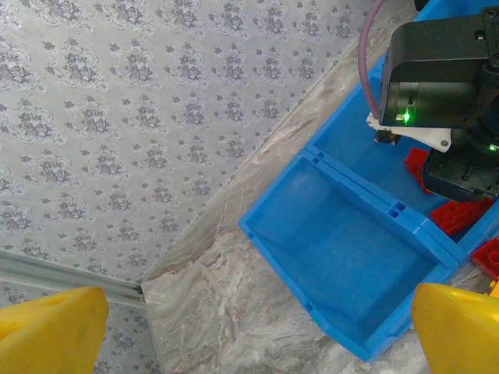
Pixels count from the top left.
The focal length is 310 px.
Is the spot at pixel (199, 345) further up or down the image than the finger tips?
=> down
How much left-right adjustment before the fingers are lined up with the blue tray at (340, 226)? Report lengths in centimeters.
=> right 13.3
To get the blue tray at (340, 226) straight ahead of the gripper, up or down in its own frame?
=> down
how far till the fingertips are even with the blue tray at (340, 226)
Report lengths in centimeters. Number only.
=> 34.4
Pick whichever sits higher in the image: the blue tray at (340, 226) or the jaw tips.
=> the blue tray at (340, 226)
